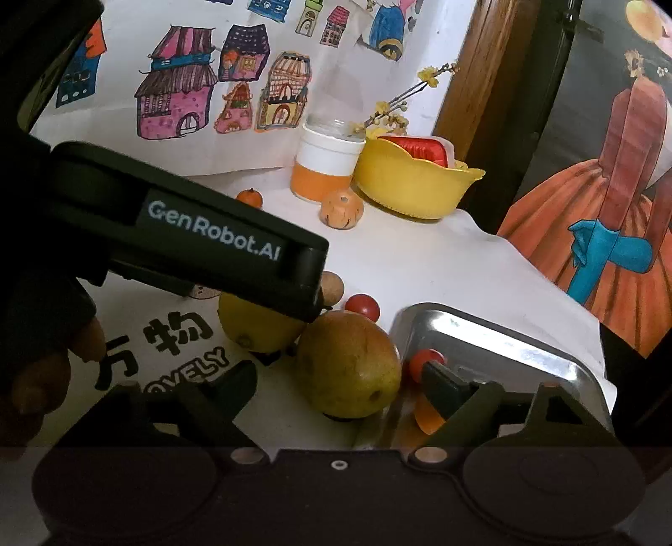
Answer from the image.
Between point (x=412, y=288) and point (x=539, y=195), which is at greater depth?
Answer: point (x=539, y=195)
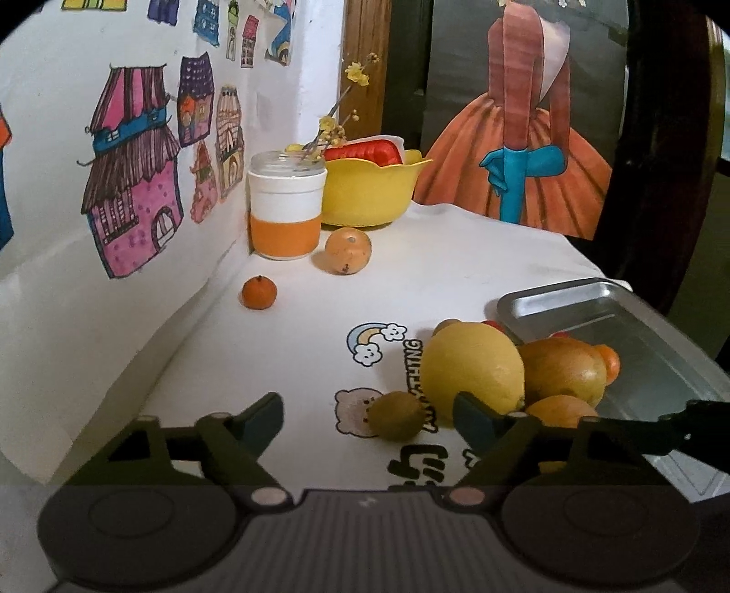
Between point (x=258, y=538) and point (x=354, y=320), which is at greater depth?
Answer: point (x=354, y=320)
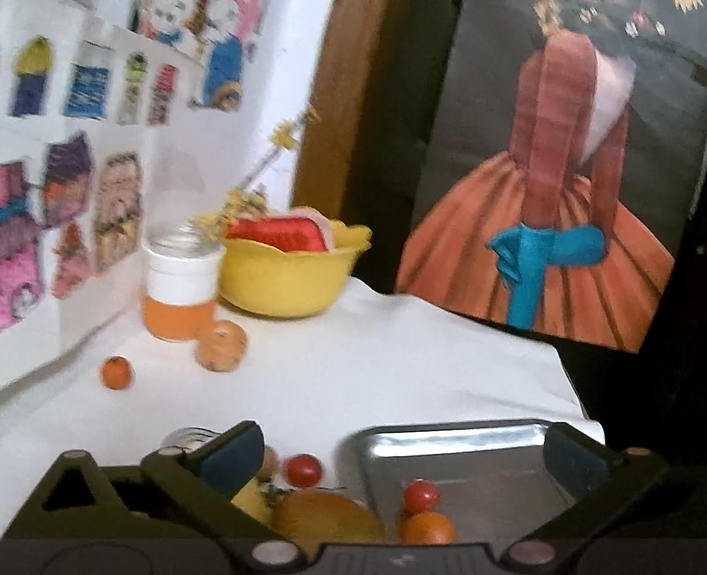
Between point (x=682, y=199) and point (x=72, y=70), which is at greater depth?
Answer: point (x=682, y=199)
